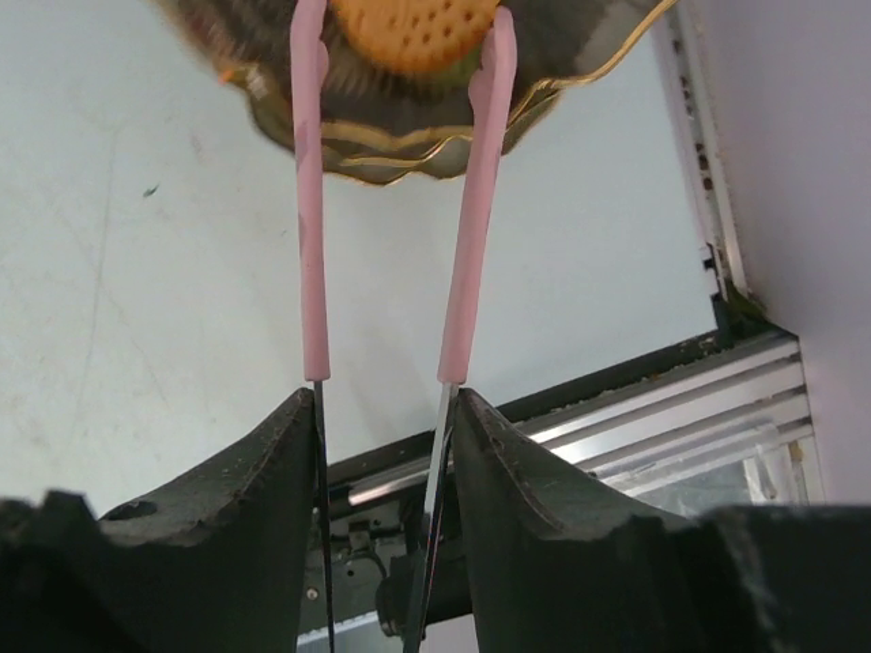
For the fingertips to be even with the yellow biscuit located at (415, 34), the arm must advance 81 mm.
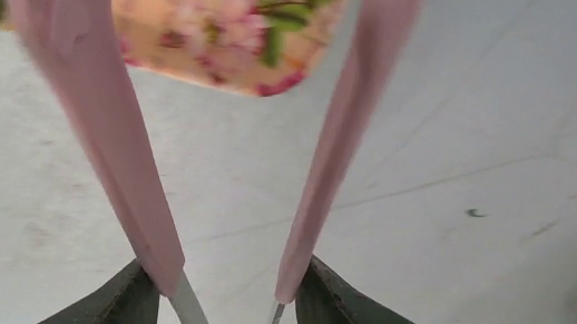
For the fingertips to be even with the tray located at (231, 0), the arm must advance 87 mm.
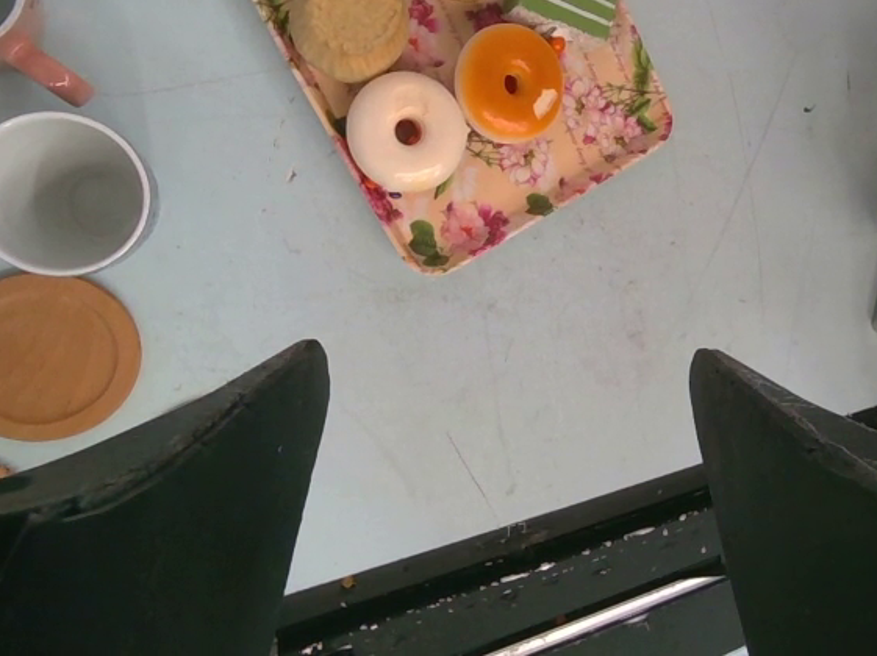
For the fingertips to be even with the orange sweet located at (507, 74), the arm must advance 268 mm.
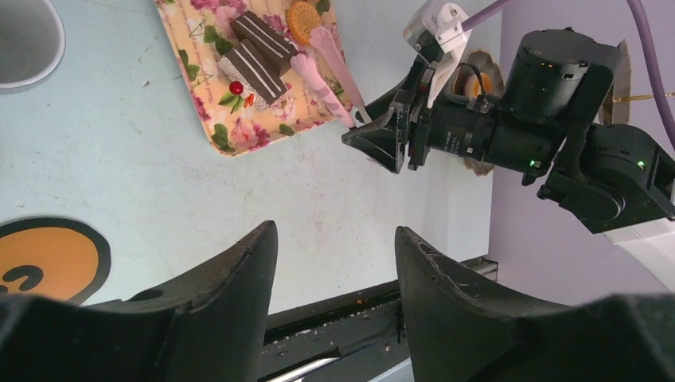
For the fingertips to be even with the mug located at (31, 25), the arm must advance 137 mm.
